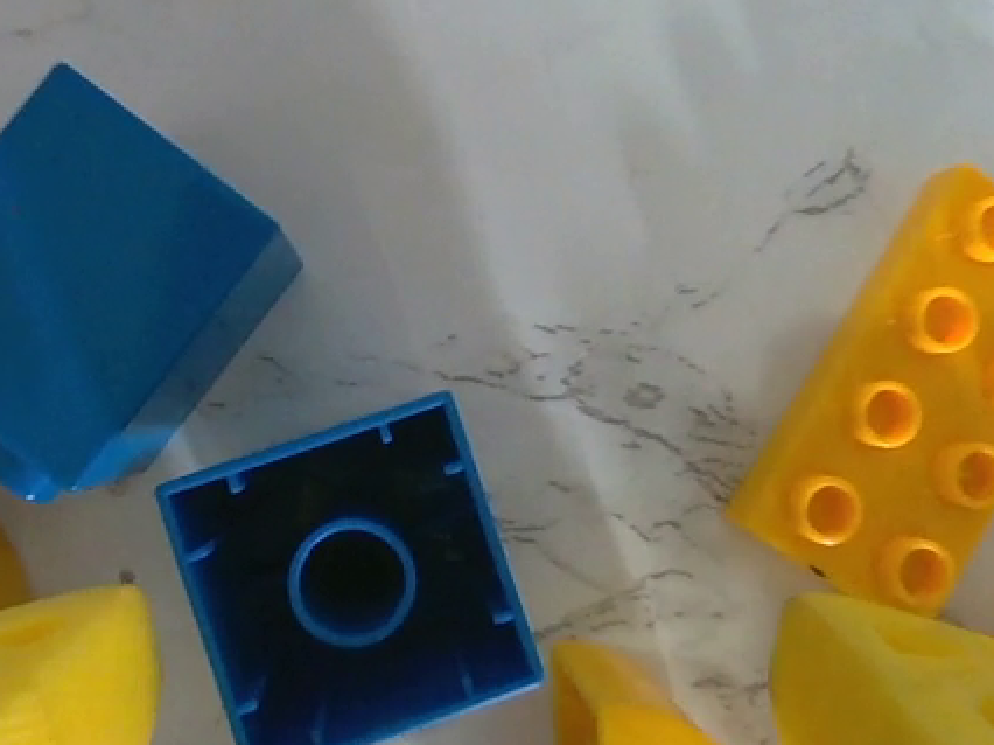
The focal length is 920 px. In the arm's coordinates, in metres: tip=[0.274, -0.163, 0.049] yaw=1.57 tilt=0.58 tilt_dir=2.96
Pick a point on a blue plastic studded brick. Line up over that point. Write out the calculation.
Blue plastic studded brick: at (344, 564)
Going straight down, the gripper lands at: (442, 582)
Offset right in the picture ≈ -0.014 m
Offset up in the picture ≈ 0.002 m
Picture right, in the arm's axes = (cos(yaw), sin(yaw)) = (cos(1.57), sin(1.57)) = (0.001, 1.000)
Picture up, in the arm's axes = (-sin(yaw), cos(yaw)) = (-1.000, 0.001)
Move = offset right × picture right + offset up × picture up = -0.014 × (0.001, 1.000) + 0.002 × (-1.000, 0.001) = (-0.002, -0.014) m
Target = tip + move = (0.274, -0.163) + (-0.002, -0.014) = (0.272, -0.177) m
Length of the move = √((-0.002)² + (-0.014)²) = 0.014 m
Lined up before the move (within 0.02 m)? 0.014 < 0.02, so yes
